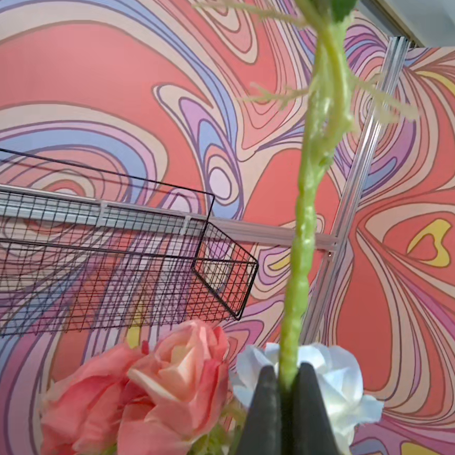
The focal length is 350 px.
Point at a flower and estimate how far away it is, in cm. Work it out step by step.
Location: (182, 374)
Edges: (134, 363), (210, 429)
Size in the image = √((210 - 134)² + (429 - 363)²) = 101 px
Physical size ≈ 6.0 cm
Depth = focal length · physical size / size in the image = 350 · 6.0 / 101 = 20.8 cm
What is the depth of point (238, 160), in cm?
67.8
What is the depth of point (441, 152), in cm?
76.7
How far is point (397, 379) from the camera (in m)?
0.757
